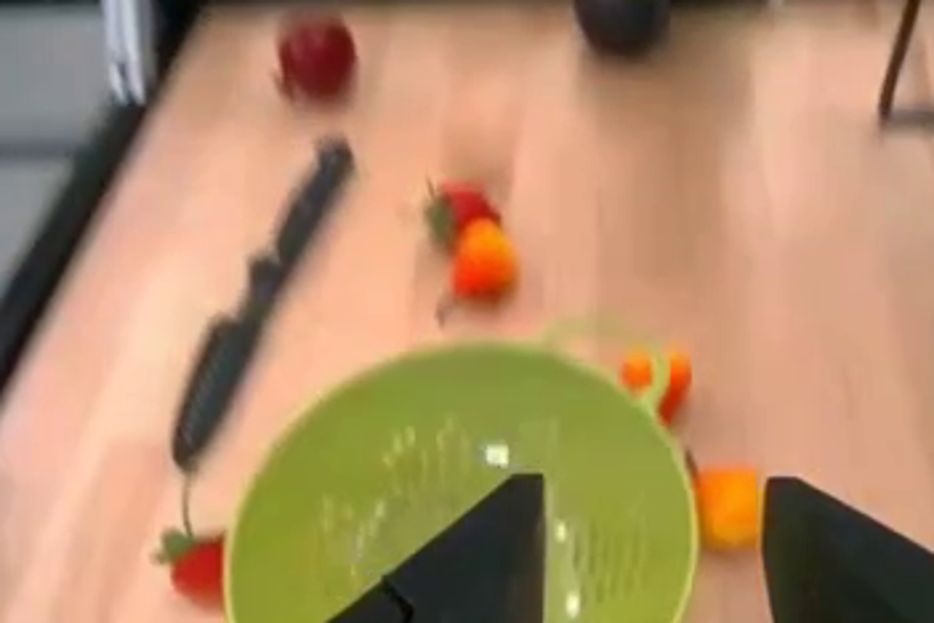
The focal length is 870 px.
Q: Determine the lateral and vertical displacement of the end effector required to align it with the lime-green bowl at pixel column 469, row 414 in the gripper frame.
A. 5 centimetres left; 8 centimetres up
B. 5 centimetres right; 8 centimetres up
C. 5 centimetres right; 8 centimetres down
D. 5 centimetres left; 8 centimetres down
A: D. 5 centimetres left; 8 centimetres down
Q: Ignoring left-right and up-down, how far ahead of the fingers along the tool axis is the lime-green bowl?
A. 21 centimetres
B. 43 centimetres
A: A. 21 centimetres
